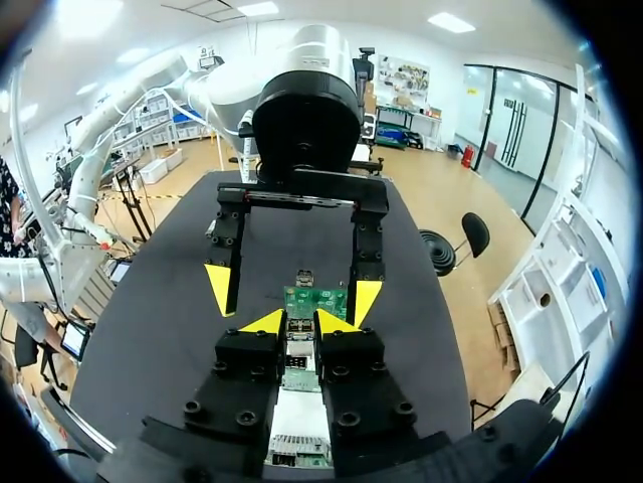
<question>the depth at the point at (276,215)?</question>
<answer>0.51 m</answer>
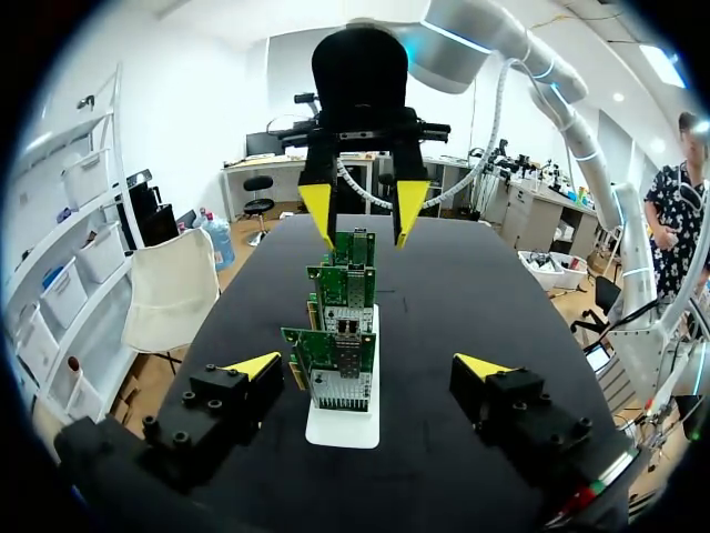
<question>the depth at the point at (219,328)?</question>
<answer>0.32 m</answer>
